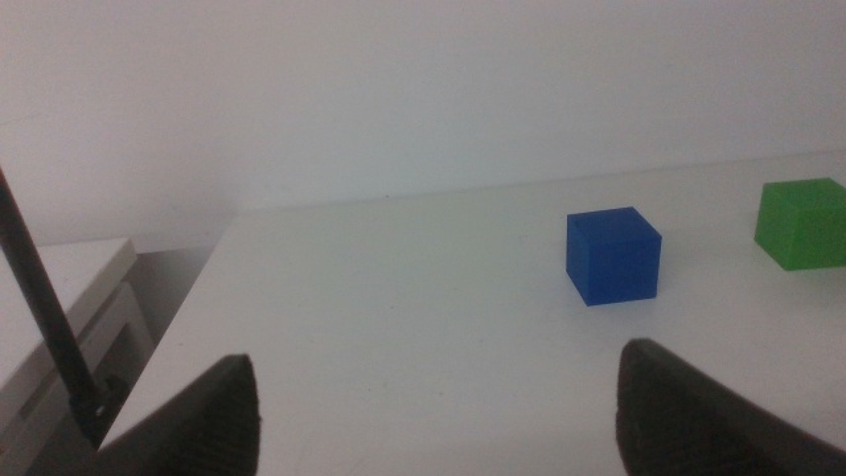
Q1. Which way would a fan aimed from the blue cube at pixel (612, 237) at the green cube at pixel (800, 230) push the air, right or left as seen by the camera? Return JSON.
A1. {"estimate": "right"}

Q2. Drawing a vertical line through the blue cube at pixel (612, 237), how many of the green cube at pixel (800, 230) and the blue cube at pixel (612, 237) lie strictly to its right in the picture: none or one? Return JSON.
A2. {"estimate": "one"}

